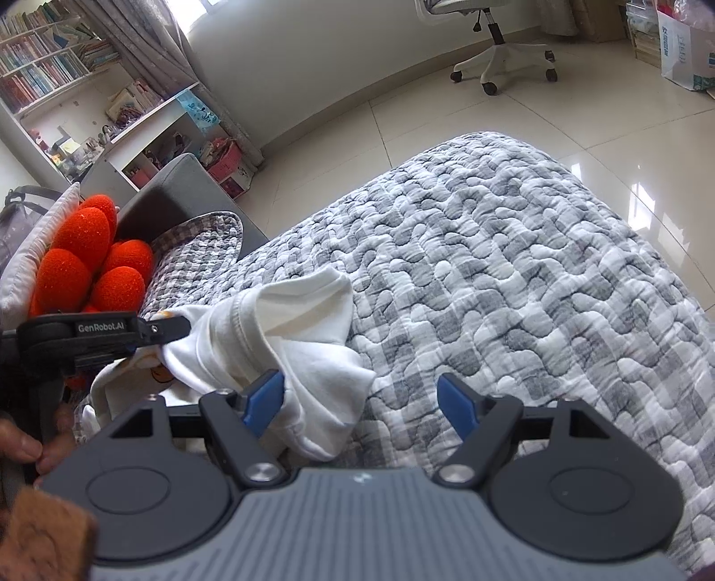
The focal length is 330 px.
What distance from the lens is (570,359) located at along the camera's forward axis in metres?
0.150

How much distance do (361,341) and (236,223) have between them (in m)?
0.539

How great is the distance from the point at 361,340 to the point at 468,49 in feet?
6.994

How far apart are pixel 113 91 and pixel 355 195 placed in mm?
2131

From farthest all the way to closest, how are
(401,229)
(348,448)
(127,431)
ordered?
(401,229) > (348,448) > (127,431)

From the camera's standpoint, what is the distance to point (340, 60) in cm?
161.1

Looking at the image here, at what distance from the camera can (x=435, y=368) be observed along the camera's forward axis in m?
0.190

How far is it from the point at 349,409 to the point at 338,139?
1712 millimetres

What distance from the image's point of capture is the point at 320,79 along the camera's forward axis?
5.566 ft

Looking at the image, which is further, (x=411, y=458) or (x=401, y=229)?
(x=401, y=229)

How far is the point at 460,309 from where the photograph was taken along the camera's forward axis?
0.668 ft

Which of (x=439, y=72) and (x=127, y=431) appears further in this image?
(x=439, y=72)

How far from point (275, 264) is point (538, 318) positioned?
0.262m

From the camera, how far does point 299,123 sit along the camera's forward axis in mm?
1892

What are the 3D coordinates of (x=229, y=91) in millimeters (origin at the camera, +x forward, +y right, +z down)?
(1664, -803, -1269)

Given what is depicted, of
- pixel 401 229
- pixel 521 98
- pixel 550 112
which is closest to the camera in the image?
pixel 401 229

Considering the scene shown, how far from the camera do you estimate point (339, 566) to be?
35 millimetres

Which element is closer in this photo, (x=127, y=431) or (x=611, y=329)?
(x=127, y=431)

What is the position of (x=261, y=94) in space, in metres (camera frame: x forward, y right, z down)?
(1.713, -0.602, -1.248)

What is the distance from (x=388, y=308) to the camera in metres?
0.234

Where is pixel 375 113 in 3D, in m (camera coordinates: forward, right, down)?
(1.619, 0.089, -0.999)

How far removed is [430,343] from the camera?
0.659ft

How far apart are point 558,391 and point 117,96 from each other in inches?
89.43
